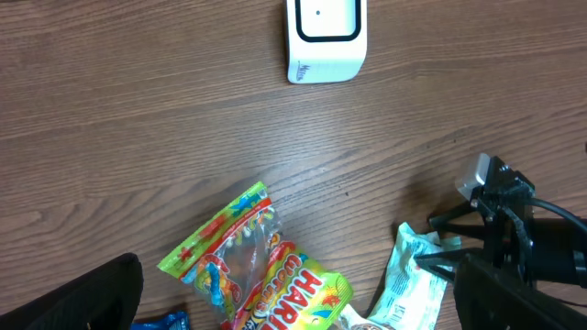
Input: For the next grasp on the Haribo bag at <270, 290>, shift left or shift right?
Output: left
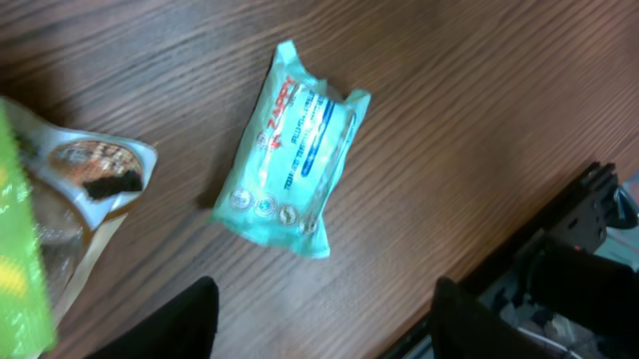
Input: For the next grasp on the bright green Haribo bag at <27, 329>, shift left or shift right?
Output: left
